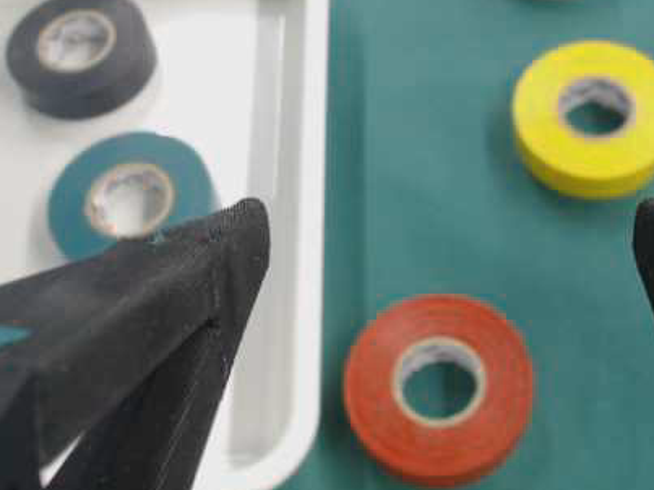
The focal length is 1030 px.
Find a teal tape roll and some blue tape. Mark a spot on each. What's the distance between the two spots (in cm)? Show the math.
Teal tape roll: at (135, 185), depth ≈ 46.5 cm
Blue tape: at (77, 237), depth ≈ 44.0 cm
Gap in the image plane ≈ 2.8 cm
Depth gap = 46.5 − 44.0 = 2.5 cm
Straight-line distance = √(gap in the image plane² + depth gap²) = √(2.8² + 2.5²) = 3.8 cm
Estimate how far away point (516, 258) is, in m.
0.450
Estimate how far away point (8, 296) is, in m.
0.114
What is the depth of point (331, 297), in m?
0.444
